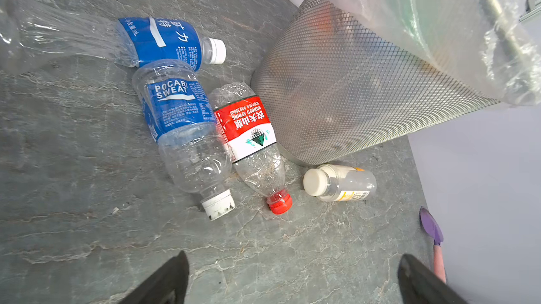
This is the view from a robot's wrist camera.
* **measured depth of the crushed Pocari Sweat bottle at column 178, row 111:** 21.3 centimeters.
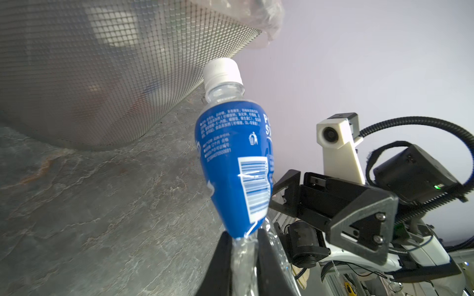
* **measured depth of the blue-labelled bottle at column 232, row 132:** 9.1 centimeters.
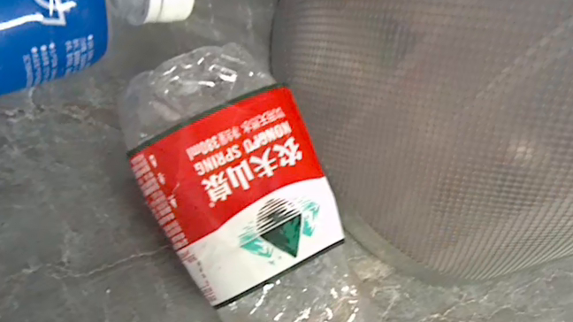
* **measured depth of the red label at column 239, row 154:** 23.1 centimeters.
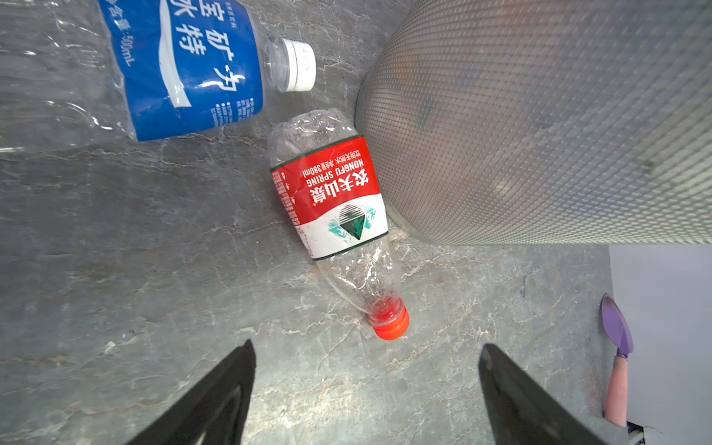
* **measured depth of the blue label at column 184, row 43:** 12.9 centimeters.
